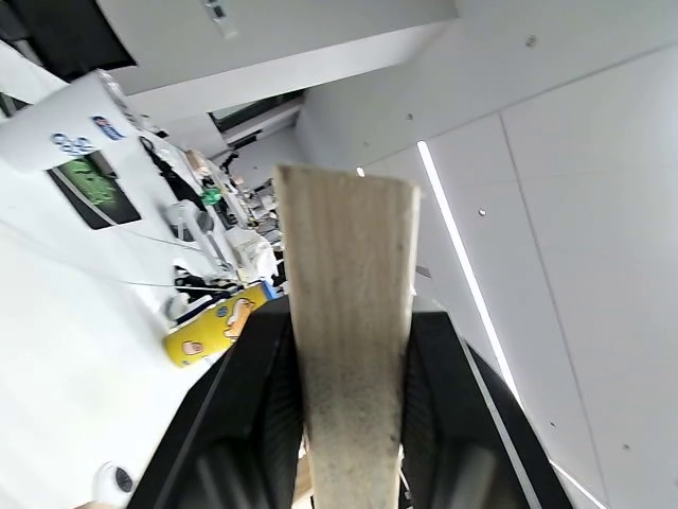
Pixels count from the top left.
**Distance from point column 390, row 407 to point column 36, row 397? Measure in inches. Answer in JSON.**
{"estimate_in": 14.8}

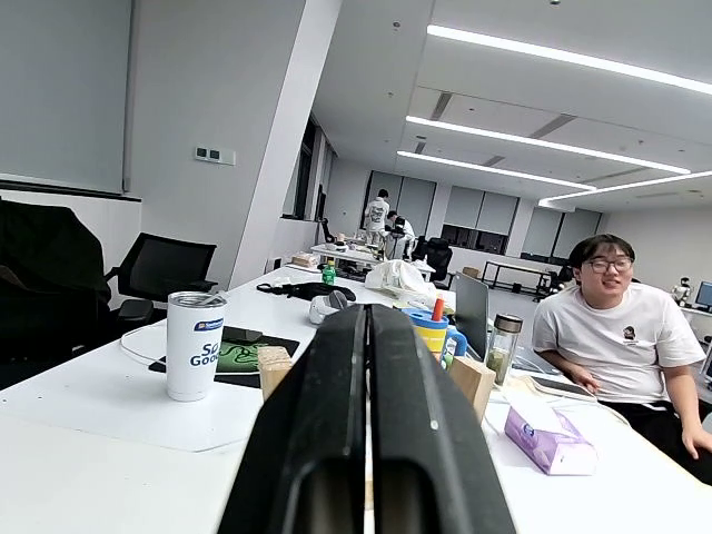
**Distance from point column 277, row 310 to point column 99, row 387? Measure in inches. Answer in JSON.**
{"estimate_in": 24.1}

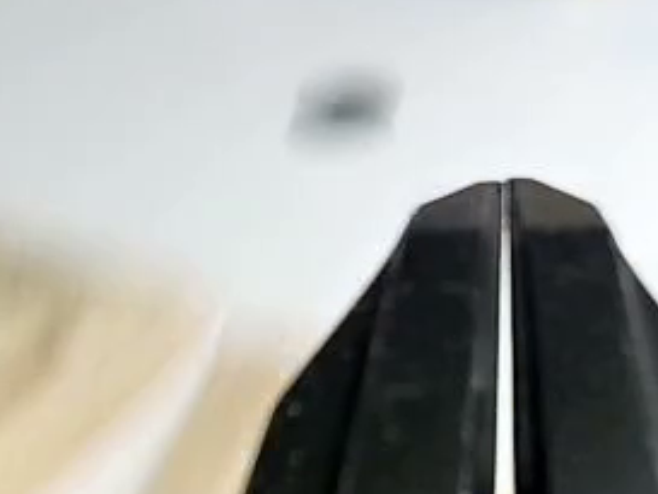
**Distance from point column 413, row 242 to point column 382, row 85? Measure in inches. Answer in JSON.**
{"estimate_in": 13.8}

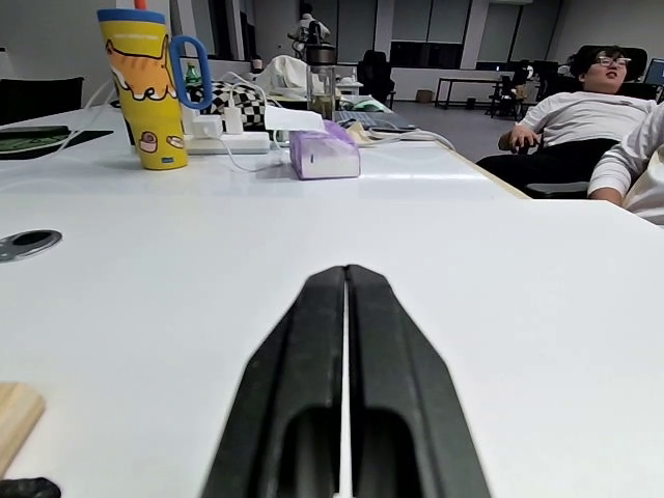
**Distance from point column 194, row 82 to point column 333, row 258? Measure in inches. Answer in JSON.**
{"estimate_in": 17.6}

